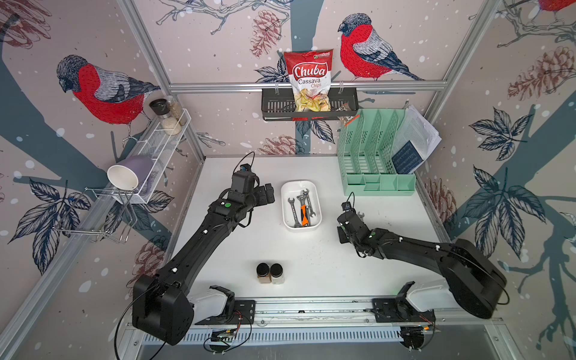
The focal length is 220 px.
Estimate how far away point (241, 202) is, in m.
0.608
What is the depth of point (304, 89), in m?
0.857
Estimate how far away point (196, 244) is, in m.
0.473
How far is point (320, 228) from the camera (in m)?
0.950
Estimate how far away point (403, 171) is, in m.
1.054
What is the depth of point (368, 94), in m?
1.025
